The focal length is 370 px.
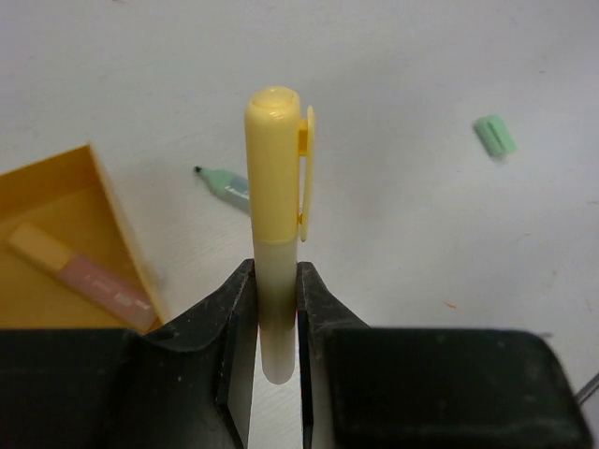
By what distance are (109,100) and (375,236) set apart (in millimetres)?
258

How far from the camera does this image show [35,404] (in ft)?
0.099

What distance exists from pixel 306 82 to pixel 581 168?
32.9 centimetres

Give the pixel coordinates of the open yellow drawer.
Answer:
(112, 215)

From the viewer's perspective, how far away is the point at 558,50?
43.8cm

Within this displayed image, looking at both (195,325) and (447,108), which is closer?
(195,325)

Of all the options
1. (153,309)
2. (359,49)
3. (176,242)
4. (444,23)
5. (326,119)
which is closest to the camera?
(153,309)

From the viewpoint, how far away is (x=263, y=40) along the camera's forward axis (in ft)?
1.139

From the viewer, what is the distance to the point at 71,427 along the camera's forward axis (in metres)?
0.029

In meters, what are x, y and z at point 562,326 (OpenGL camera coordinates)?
(0.273, -0.100, -0.367)

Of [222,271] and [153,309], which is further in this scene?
[222,271]

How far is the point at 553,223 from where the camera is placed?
1.274ft

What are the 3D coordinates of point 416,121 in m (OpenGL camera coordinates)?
(0.126, 0.108, -0.371)

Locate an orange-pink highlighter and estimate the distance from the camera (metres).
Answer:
[79,275], 0.259 metres

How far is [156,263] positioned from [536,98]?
443mm

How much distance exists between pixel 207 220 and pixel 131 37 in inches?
6.89

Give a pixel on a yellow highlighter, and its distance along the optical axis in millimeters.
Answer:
(275,206), 102 millimeters

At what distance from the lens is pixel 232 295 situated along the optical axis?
10.4cm

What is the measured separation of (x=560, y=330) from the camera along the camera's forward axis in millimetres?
365

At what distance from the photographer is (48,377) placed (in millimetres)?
31
